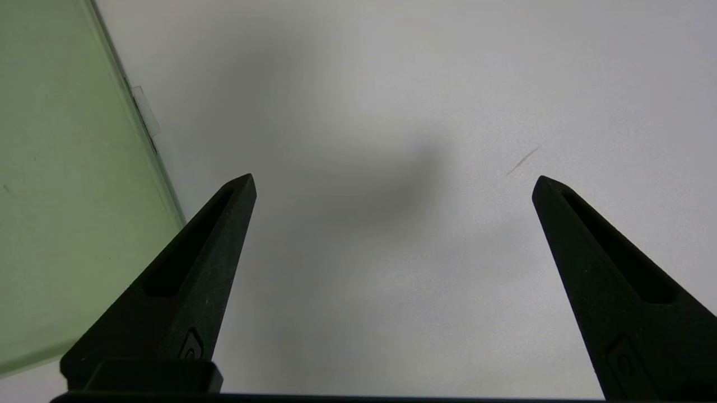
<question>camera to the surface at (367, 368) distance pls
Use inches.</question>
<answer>I'd say 8.9 inches.</answer>
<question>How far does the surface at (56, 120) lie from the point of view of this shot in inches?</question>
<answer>Roughly 8.9 inches from the viewpoint.</answer>
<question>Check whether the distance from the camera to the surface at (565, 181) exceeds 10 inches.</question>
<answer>no</answer>
